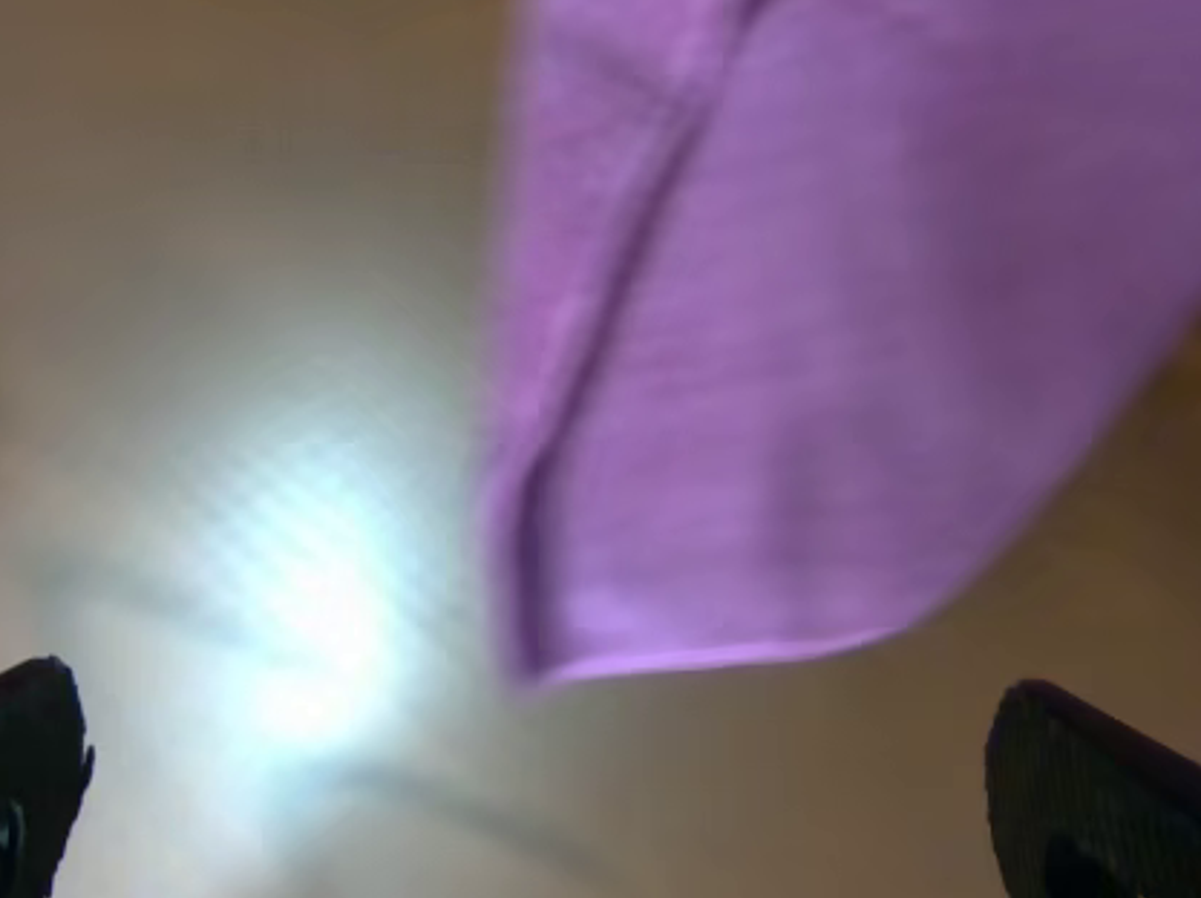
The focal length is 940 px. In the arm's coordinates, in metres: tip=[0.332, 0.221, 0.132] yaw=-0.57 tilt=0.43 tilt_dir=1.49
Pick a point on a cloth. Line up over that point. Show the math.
Cloth: at (925, 122)
Where the gripper would land: (652, 517)
Gap right in the picture: about 0.062 m
Gap up in the picture: about 0.094 m
Picture right, in the arm's axes = (cos(yaw), sin(yaw)) = (cos(-0.57), sin(-0.57)) = (0.842, -0.540)
Picture up, in the arm's axes = (-sin(yaw), cos(yaw)) = (0.540, 0.842)
Move = gap right * picture right + gap up * picture up = 0.062 * (0.842, -0.540) + 0.094 * (0.540, 0.842) = (0.103, 0.046) m
Goal = tip + move = (0.332, 0.221) + (0.103, 0.046) = (0.435, 0.267) m
Distance to move = sqrt(0.103^2 + 0.046^2) = 0.113 m
Lined up before the move (within 0.02 m)? 0.113 >= 0.02, so no
